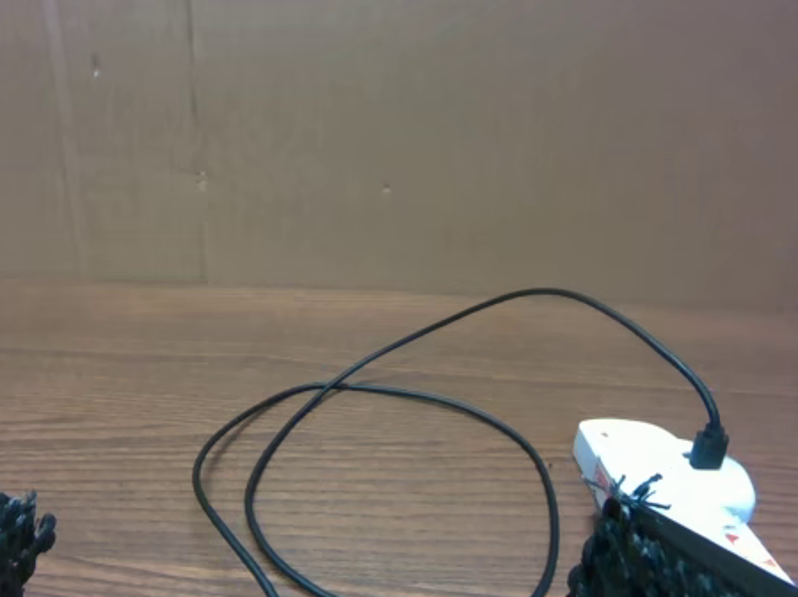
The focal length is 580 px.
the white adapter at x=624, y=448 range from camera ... 0.35 meters.
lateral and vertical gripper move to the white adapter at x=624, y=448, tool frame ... Right: 0.19 meters / down: 0.15 meters.
